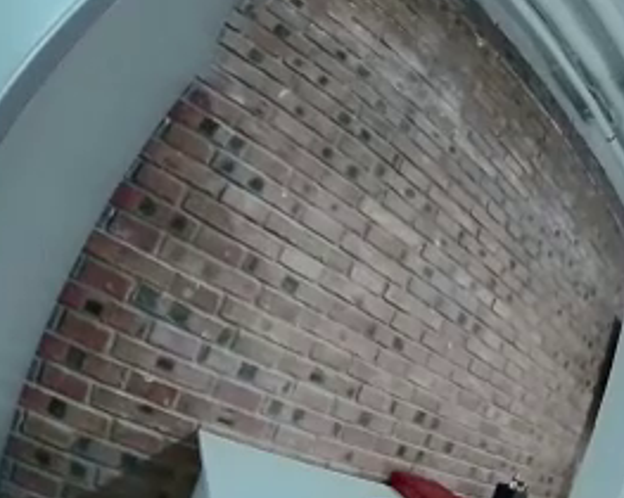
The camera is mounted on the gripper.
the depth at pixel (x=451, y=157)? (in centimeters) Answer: It's roughly 113.2 centimeters from the lens.
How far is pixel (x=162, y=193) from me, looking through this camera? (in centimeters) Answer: About 79.7 centimeters.
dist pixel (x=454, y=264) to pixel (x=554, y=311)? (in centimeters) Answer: It comes to 63.3 centimeters.
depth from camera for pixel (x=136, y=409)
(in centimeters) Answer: Estimated at 70.8 centimeters.
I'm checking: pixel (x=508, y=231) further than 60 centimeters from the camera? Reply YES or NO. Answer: YES
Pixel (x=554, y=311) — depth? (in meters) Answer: That's 1.287 meters.
